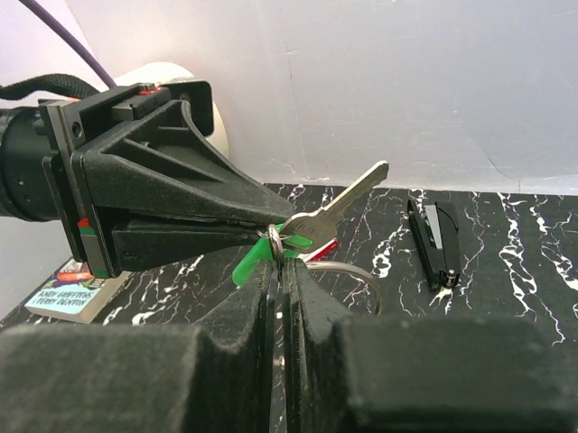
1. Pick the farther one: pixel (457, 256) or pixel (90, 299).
Pixel (90, 299).
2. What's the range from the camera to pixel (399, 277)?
45.6 centimeters.
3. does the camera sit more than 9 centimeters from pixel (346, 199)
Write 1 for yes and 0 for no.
1
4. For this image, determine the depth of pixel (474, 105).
50.0 centimeters.
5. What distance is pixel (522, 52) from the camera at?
44.3 centimeters.
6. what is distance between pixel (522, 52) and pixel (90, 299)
67.8 centimeters.
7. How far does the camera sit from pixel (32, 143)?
16.2 centimeters.
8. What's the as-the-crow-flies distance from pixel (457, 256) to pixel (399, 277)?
7.4 centimeters.
